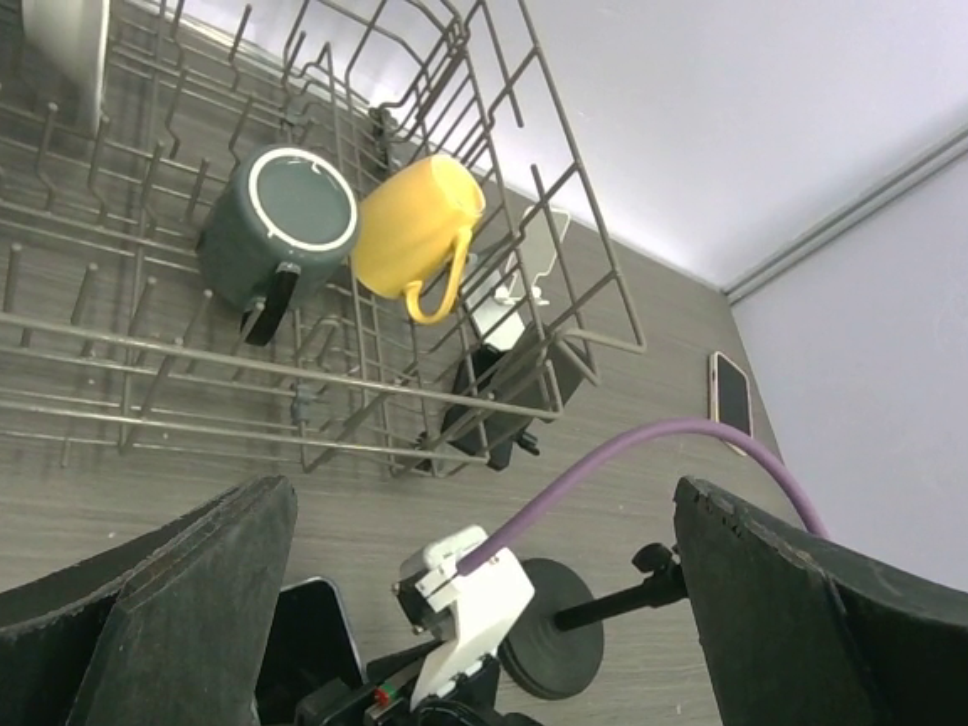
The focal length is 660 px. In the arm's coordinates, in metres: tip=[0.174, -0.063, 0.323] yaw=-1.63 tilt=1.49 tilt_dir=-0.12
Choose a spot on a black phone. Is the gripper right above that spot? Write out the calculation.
Black phone: at (311, 651)
Going straight down, the gripper lands at: (152, 699)
Offset right in the picture ≈ 0.084 m
Offset up in the picture ≈ 0.037 m
Picture right, in the arm's axes = (cos(yaw), sin(yaw)) = (cos(-1.63), sin(-1.63)) = (-0.059, -0.998)
Picture up, in the arm's axes = (-sin(yaw), cos(yaw)) = (0.998, -0.059)
Move = offset right × picture right + offset up × picture up = 0.084 × (-0.059, -0.998) + 0.037 × (0.998, -0.059) = (0.032, -0.086) m
Goal = tip + move = (0.174, -0.063) + (0.032, -0.086) = (0.206, -0.149) m
Length of the move = √(0.032² + (-0.086)²) = 0.092 m
Lined up (within 0.02 m)? 0.092 ≥ 0.02, so no
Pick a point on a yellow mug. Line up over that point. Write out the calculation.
Yellow mug: at (419, 219)
Going straight down, the gripper lands at: (152, 699)
Offset right in the picture ≈ 0.070 m
Offset up in the picture ≈ 0.317 m
Picture right, in the arm's axes = (cos(yaw), sin(yaw)) = (cos(-1.63), sin(-1.63)) = (-0.059, -0.998)
Picture up, in the arm's axes = (-sin(yaw), cos(yaw)) = (0.998, -0.059)
Move = offset right × picture right + offset up × picture up = 0.070 × (-0.059, -0.998) + 0.317 × (0.998, -0.059) = (0.312, -0.089) m
Goal = tip + move = (0.174, -0.063) + (0.312, -0.089) = (0.486, -0.152) m
Length of the move = √(0.312² + (-0.089)²) = 0.324 m
Lined up before the move (within 0.02 m)? 0.324 ≥ 0.02, so no
